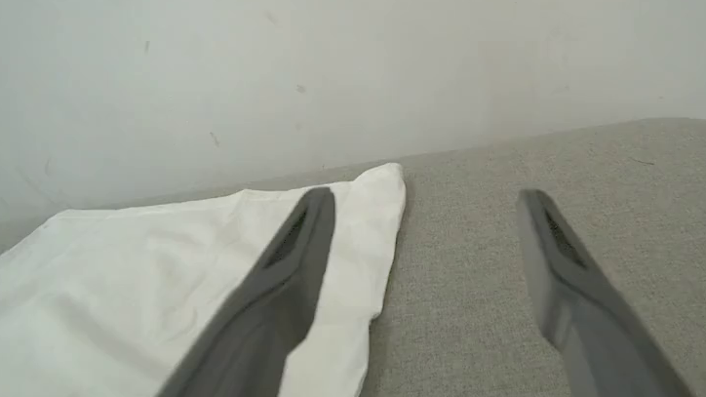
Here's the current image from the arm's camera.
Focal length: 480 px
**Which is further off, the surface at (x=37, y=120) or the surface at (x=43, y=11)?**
the surface at (x=37, y=120)

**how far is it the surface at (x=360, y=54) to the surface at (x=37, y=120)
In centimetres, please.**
40.6 centimetres

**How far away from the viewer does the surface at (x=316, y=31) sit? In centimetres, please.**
53.0 centimetres

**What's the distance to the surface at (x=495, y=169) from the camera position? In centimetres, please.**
41.9 centimetres

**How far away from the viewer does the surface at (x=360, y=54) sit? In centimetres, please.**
54.2 centimetres

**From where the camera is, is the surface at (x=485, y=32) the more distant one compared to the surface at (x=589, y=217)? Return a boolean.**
true

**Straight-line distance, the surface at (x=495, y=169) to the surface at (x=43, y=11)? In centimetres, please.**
50.8 centimetres

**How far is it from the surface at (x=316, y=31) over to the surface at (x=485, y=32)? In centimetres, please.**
18.9 centimetres

